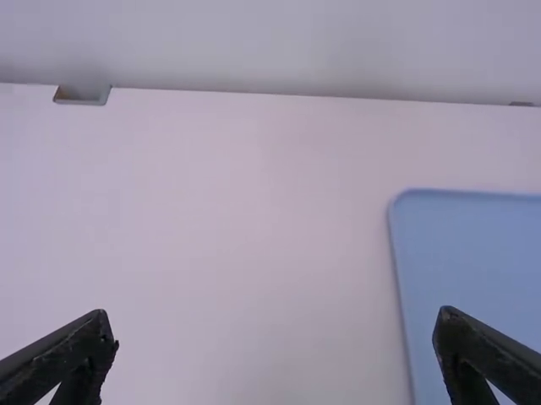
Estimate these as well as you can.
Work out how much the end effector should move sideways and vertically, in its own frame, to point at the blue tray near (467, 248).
The gripper should go 19.3cm to the right and 10.8cm down.
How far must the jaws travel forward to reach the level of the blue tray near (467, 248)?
Roughly 20.7cm ahead of the tips.
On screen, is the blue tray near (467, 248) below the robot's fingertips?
No.
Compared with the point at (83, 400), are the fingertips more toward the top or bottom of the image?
The fingertips are closer to the top edge than the point at (83, 400).
